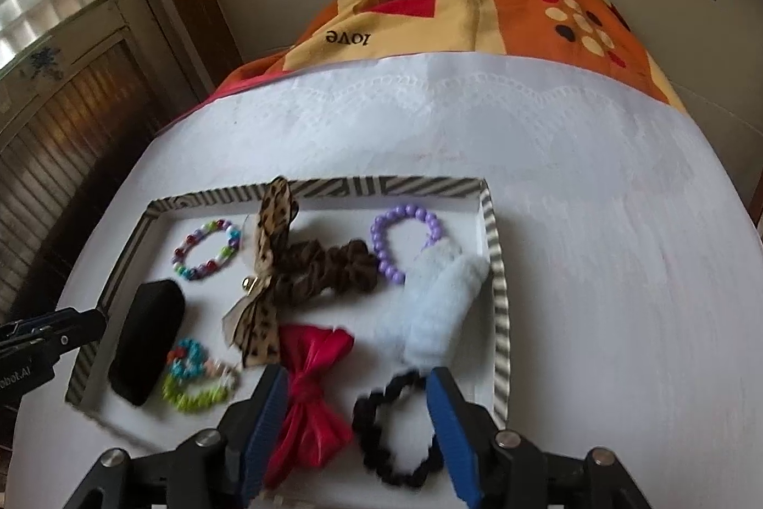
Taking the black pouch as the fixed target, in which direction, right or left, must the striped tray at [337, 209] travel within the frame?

Left.

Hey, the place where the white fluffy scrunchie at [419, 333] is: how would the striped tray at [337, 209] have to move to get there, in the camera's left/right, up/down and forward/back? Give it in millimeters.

Right 50 millimetres, down 91 millimetres and back 105 millimetres.

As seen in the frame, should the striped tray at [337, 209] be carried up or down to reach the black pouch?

Down.

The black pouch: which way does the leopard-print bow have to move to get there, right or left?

Left.

